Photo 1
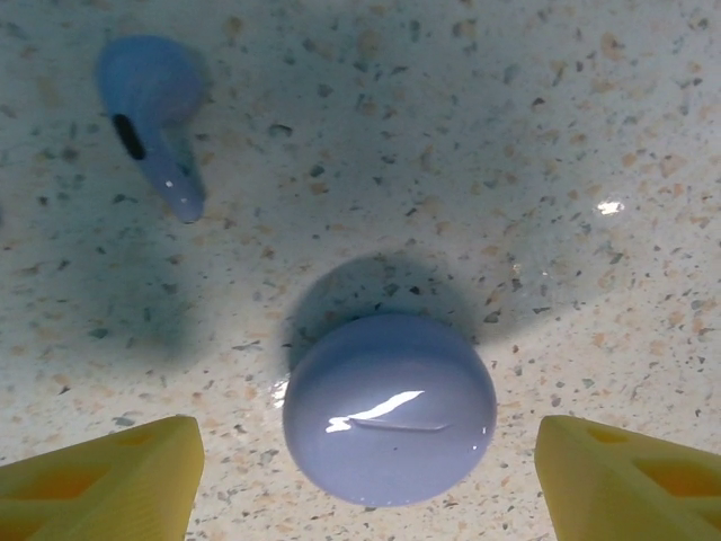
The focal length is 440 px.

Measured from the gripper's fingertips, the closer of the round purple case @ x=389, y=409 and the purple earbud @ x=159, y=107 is the round purple case.
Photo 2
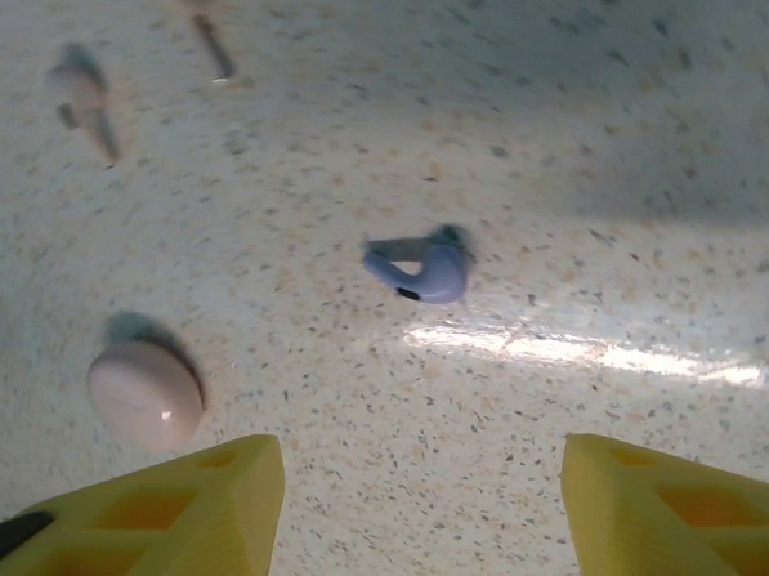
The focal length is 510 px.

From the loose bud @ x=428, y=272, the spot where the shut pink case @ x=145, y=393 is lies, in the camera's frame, 10.7 centimeters left, 4.6 centimeters down and 4.9 centimeters forward.
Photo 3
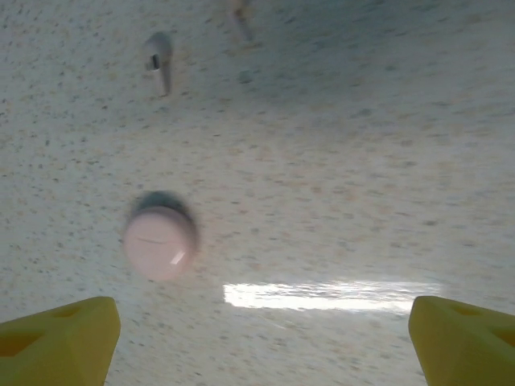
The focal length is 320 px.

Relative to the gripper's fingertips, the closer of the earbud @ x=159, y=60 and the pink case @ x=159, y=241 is the pink case.
